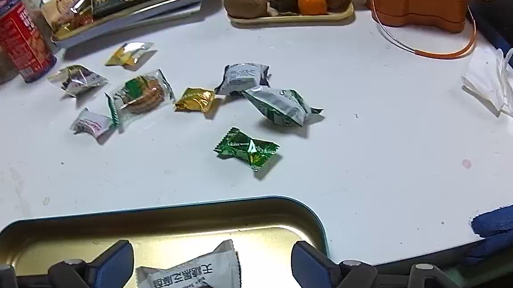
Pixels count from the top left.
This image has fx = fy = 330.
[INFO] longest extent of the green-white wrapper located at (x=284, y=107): 5.6 centimetres
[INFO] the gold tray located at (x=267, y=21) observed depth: 43.6 centimetres
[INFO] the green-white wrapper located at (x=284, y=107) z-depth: 30.0 centimetres
